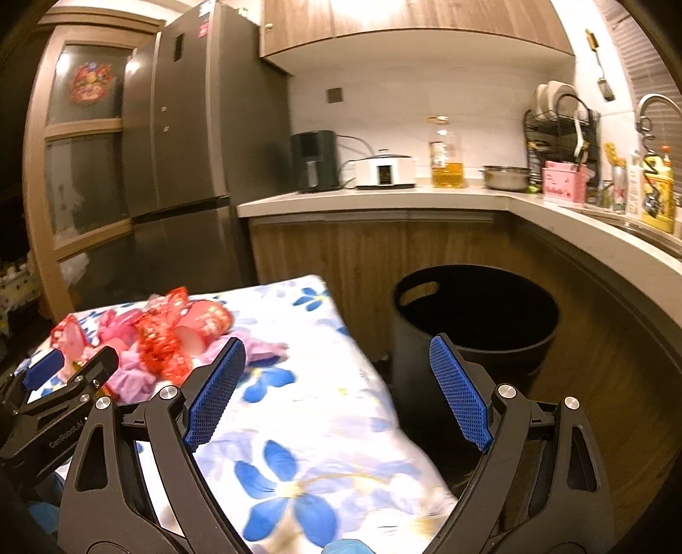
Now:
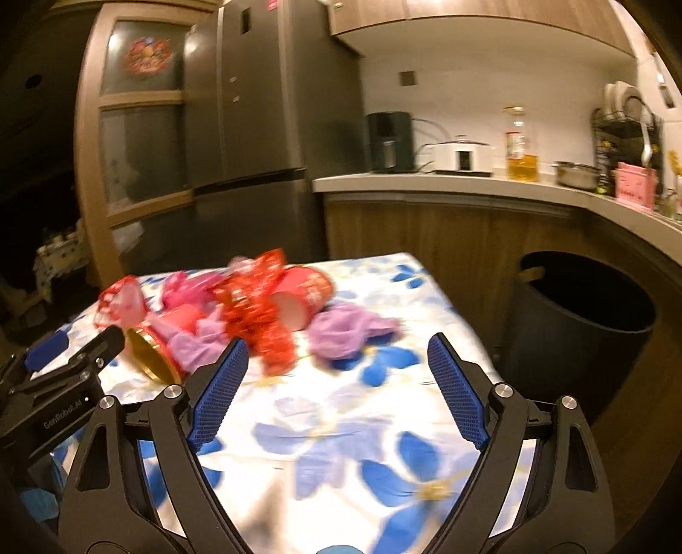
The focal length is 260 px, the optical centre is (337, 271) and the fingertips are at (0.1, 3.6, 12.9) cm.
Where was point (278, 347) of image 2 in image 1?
[178, 372]
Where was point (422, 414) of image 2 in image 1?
[287, 426]
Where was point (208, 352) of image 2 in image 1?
[128, 378]
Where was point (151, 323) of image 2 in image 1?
[87, 356]
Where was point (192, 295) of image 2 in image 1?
[119, 330]
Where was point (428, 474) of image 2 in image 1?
[286, 476]
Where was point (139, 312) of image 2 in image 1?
[80, 347]
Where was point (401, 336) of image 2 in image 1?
[285, 358]
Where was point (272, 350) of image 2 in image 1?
[173, 374]
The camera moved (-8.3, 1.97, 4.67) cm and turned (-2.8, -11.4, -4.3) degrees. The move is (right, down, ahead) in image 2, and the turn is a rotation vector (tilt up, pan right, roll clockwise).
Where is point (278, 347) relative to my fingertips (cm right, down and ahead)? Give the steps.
Same point in image 1: (178, 372)
Lens distortion: too large to triangulate
Depth ≈ 23.1 cm
Right of the camera ≈ -5.5 cm
Down from the camera ≈ 7.2 cm
From the fingertips = (right, down, depth) - fingertips = (-5.5, 7.2, 23.1) - (0.1, 3.6, 12.9) = (-5.6, 3.6, 10.2) cm
Is that point where the fingertips would close? no
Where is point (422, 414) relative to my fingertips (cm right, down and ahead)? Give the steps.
Same point in image 1: (287, 426)
Lens distortion: too large to triangulate
Depth ≈ 17.8 cm
Right of the camera ≈ 6.8 cm
Down from the camera ≈ 11.6 cm
From the fingertips = (right, down, depth) - fingertips = (6.8, 11.6, 17.8) - (0.1, 3.6, 12.9) = (6.7, 8.0, 4.9) cm
Is that point where the fingertips would close? no
